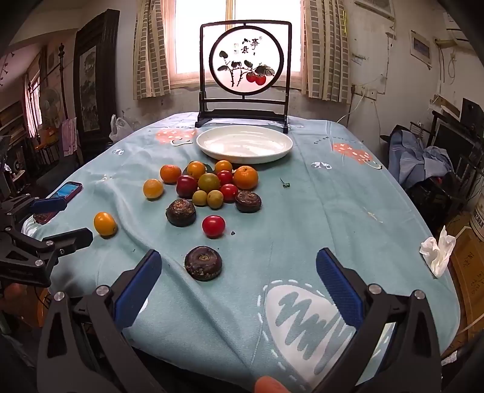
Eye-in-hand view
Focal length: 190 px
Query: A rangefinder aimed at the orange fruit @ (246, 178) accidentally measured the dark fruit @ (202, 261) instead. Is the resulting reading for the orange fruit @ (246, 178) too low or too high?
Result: too low
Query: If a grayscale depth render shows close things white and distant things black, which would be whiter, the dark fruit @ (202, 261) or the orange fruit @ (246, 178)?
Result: the dark fruit
